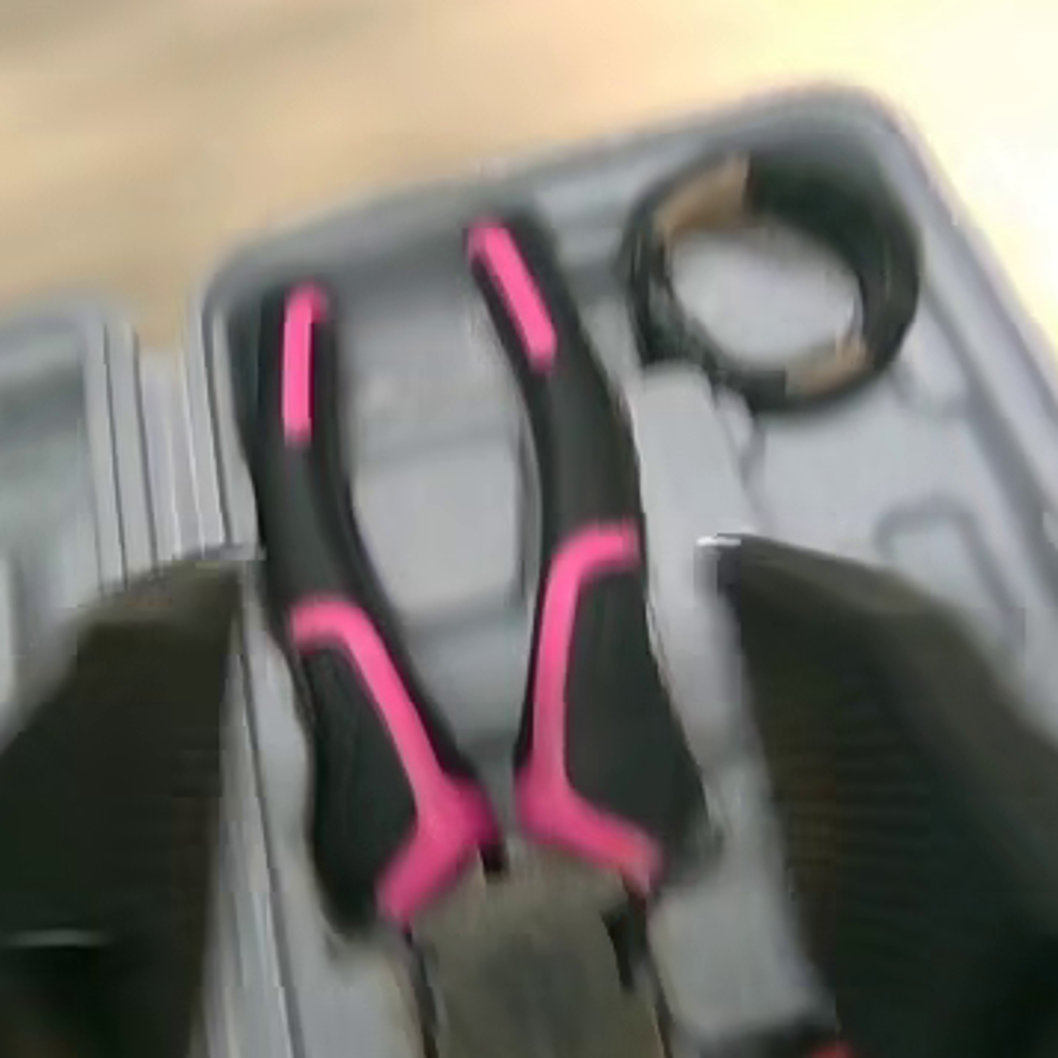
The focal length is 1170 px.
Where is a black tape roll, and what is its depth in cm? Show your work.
Position in the image: (831, 200)
Edge pixels: (629, 278), (920, 278)
Apparent size = 920 - 629 = 291 px
True size ≈ 4.4 cm
Distance from the camera = focal length · true size / apparent size = 1170 · 4.4 / 291 = 17.7 cm
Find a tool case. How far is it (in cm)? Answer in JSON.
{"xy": [22, 463], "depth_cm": 20.0}
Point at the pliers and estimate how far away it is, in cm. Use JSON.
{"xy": [534, 997], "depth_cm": 13.6}
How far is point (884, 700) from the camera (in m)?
0.07
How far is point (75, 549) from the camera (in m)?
0.19
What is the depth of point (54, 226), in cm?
23.9
